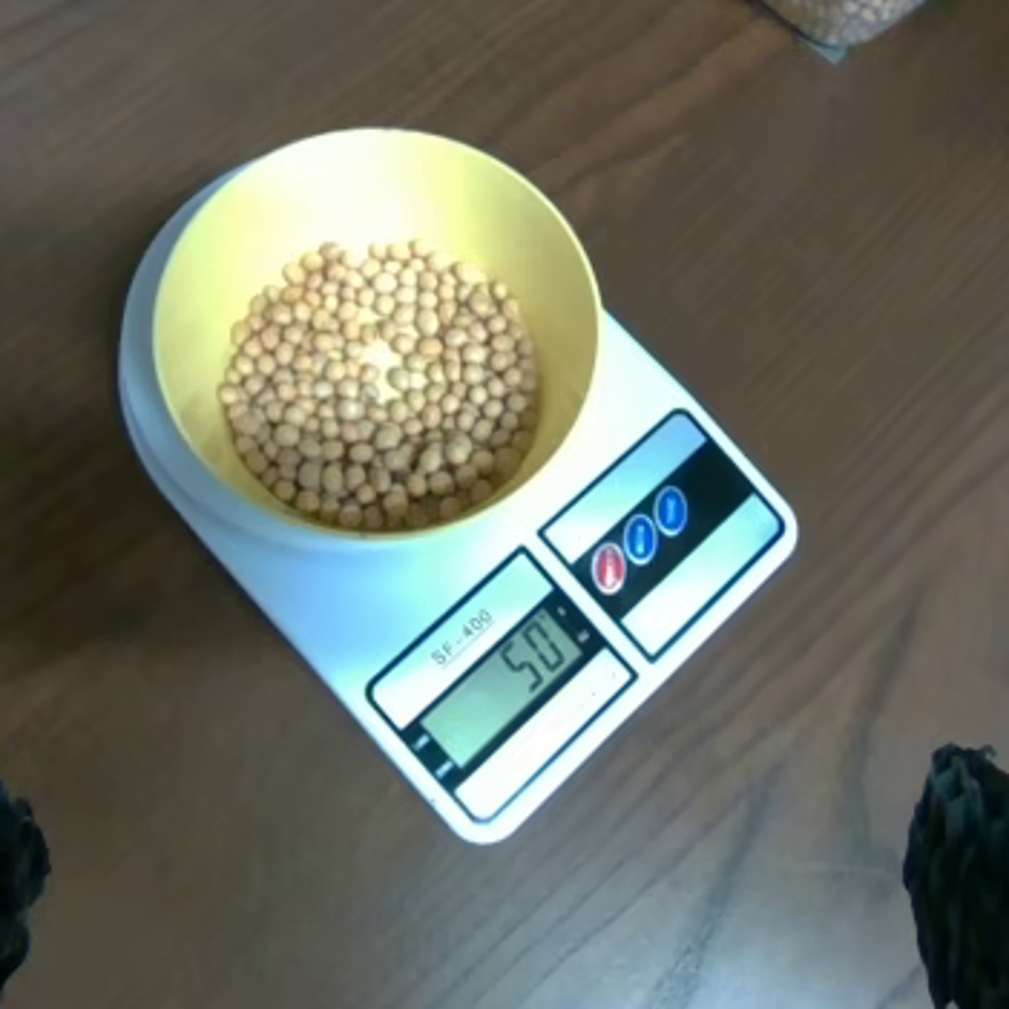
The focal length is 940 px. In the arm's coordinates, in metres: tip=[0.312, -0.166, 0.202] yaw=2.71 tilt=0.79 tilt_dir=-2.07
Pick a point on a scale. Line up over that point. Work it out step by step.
Scale: pixel (490, 633)
Where the gripper would land: (421, 818)
Offset right in the picture ≈ 0.019 m
Offset up in the picture ≈ 0.054 m
Picture right, in the arm's axes = (cos(yaw), sin(yaw)) = (cos(2.71), sin(2.71)) = (-0.908, 0.418)
Picture up, in the arm's axes = (-sin(yaw), cos(yaw)) = (-0.418, -0.908)
Move = offset right × picture right + offset up × picture up = 0.019 × (-0.908, 0.418) + 0.054 × (-0.418, -0.908) = (-0.040, -0.041) m
Target = tip + move = (0.312, -0.166) + (-0.040, -0.041) = (0.272, -0.207) m
Distance to move = √((-0.040)² + (-0.041)²) = 0.057 m
Lined up already (within 0.02 m)? 0.057 ≥ 0.02, so no
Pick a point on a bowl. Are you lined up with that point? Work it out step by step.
Bowl: pixel (357, 188)
Where the gripper would land: (421, 818)
Offset right in the picture ≈ -0.026 m
Offset up in the picture ≈ 0.178 m
Picture right, in the arm's axes = (cos(yaw), sin(yaw)) = (cos(2.71), sin(2.71)) = (-0.908, 0.418)
Picture up, in the arm's axes = (-sin(yaw), cos(yaw)) = (-0.418, -0.908)
Move = offset right × picture right + offset up × picture up = -0.026 × (-0.908, 0.418) + 0.178 × (-0.418, -0.908) = (-0.051, -0.172) m
Target = tip + move = (0.312, -0.166) + (-0.051, -0.172) = (0.261, -0.338) m
Distance to move = √((-0.051)² + (-0.172)²) = 0.179 m
Lined up (within 0.02 m)? 0.179 ≥ 0.02, so no
